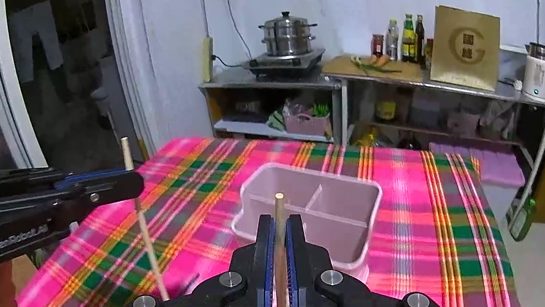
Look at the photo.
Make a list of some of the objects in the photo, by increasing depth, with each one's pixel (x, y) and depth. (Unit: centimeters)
pink plastic basket: [338, 213], 32.4 cm
gold paper bag: [466, 53], 85.1 cm
wooden cutting board: [342, 65], 121.2 cm
dark glass bottle: [419, 30], 121.2 cm
portable gas stove: [266, 65], 126.2 cm
silver steamer pot: [286, 35], 126.8 cm
green bottle: [408, 48], 128.1 cm
clear plastic bottle: [392, 35], 130.3 cm
pink plastic basket: [302, 124], 130.8 cm

